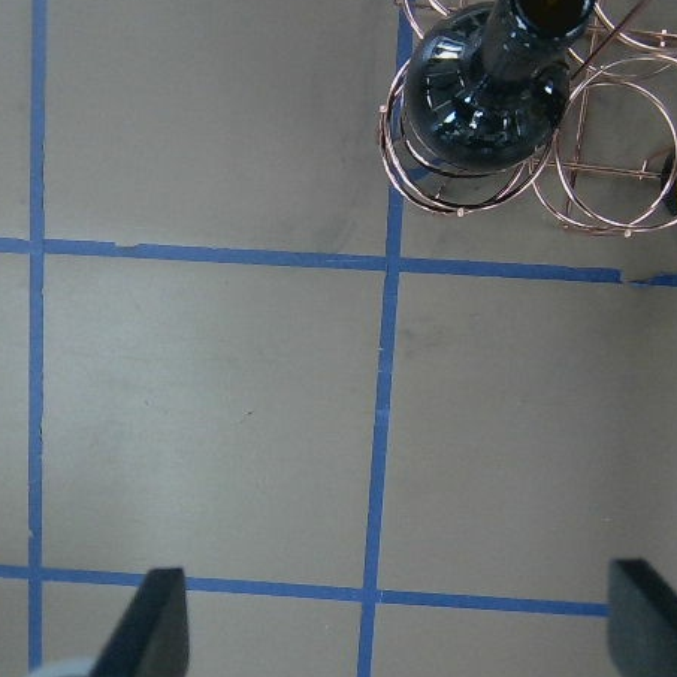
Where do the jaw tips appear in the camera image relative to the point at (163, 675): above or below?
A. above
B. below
A
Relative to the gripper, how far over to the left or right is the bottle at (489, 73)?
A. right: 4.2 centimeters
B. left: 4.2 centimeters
A
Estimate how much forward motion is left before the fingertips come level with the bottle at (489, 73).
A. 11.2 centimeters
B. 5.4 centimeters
A
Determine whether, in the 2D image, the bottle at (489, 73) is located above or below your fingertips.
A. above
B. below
A
